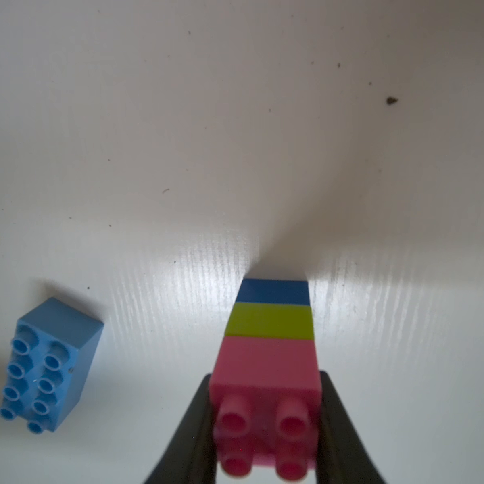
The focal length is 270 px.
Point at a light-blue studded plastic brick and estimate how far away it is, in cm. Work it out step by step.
Pixel: (57, 335)
Edges: (27, 423), (67, 305)
Apparent span = √((67 − 27)² + (423 − 305)²) = 125 px
Real span ≈ 6.6 cm
Distance = focal length × real span / apparent span = 270 × 6.6 / 125 = 14.3 cm
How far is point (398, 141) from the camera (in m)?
0.11
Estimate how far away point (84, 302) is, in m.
0.14
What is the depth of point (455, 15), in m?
0.10
